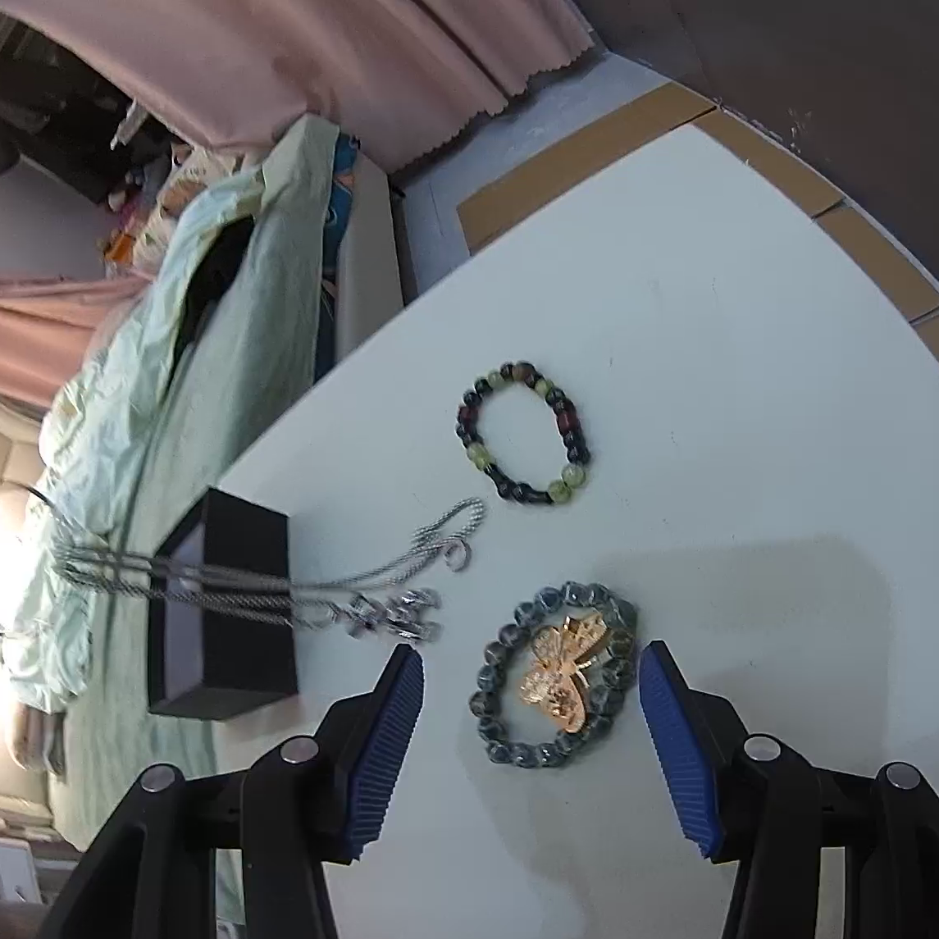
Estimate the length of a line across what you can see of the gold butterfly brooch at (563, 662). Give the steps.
True size: about 3.5 cm
Opposite edges: (549, 715), (575, 618)
Apparent size = sqrt((575 - 549)^2 + (715 - 618)^2) = 100 px
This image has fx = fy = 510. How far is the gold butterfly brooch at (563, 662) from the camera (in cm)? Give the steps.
Depth = focal length * true size / apparent size = 510 * 3.5 / 100 = 17.9 cm
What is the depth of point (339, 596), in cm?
25.1
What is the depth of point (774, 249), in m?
0.162
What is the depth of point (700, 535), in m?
0.157
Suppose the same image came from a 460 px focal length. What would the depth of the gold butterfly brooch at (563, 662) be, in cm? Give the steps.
Depth = focal length * true size / apparent size = 460 * 3.5 / 100 = 16.1 cm
